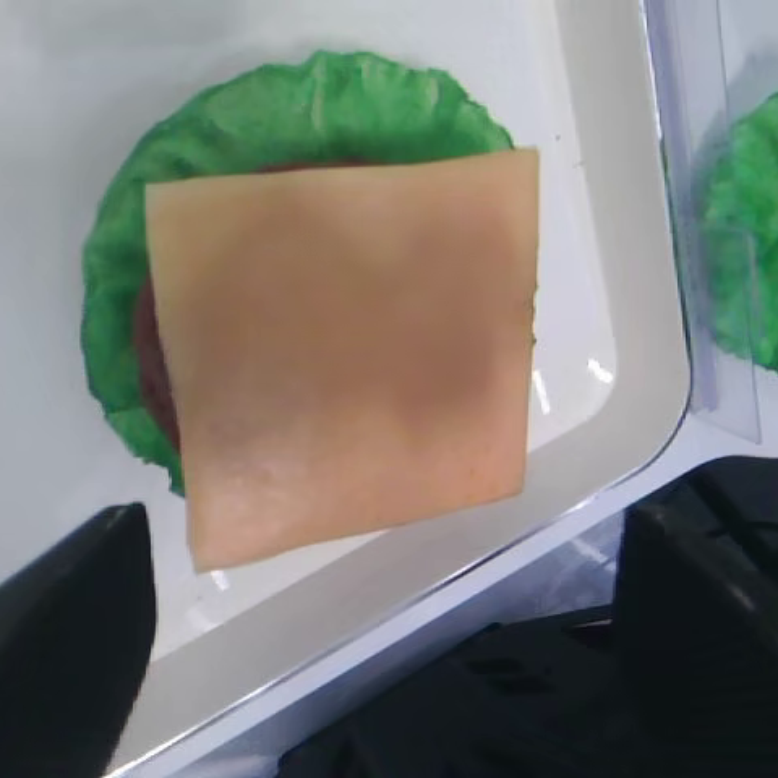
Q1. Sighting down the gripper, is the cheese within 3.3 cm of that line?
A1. Yes.

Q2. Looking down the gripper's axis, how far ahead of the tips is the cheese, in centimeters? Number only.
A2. 6.0

